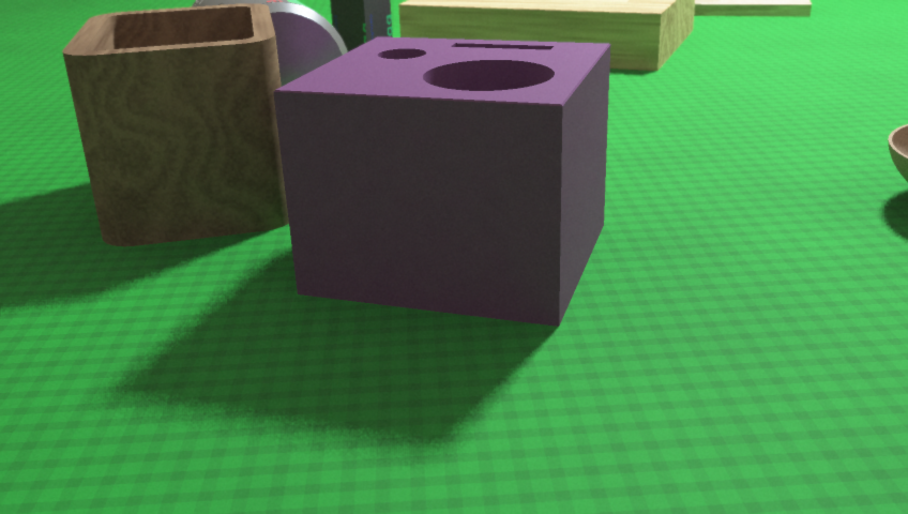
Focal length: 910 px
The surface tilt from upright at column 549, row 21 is 0°.
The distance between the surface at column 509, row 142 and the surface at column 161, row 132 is 15.0 centimetres.
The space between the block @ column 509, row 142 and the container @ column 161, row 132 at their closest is 3.3 centimetres.
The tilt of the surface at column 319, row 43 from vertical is 0°.
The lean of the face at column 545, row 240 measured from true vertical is 0°.
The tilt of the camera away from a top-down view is 65°.
